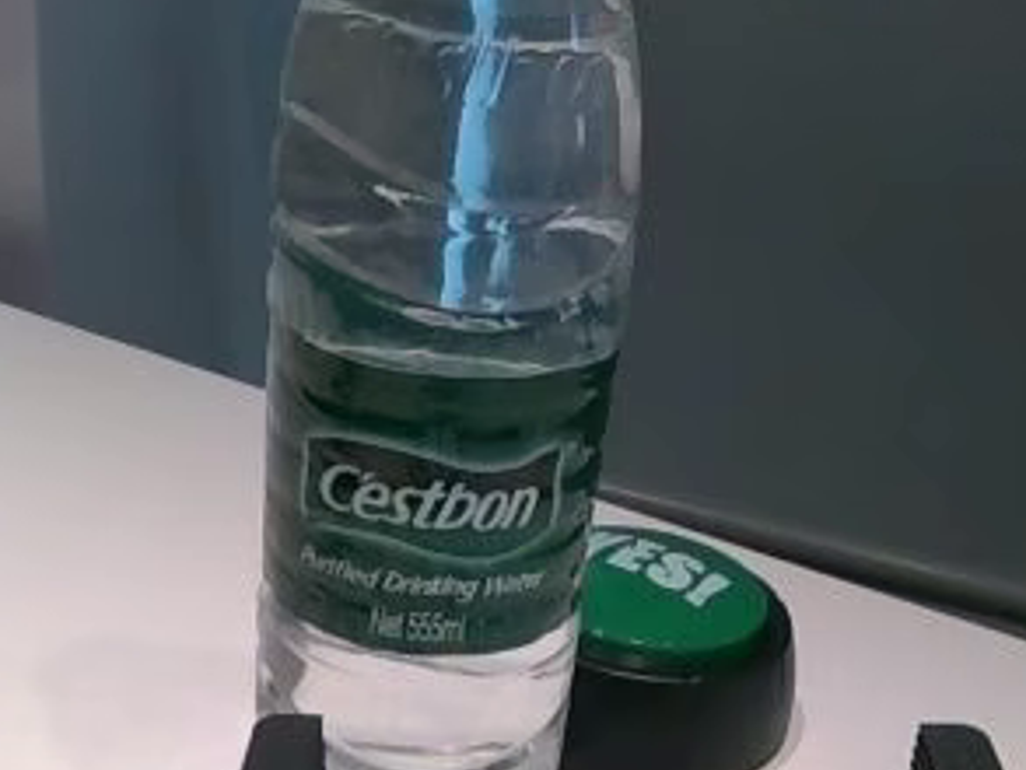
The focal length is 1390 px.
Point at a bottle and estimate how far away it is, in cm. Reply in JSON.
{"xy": [449, 334], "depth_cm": 20.7}
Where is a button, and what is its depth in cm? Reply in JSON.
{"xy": [674, 649], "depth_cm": 30.9}
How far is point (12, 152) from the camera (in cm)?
58.4
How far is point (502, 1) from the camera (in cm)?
18.9
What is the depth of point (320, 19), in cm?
19.7
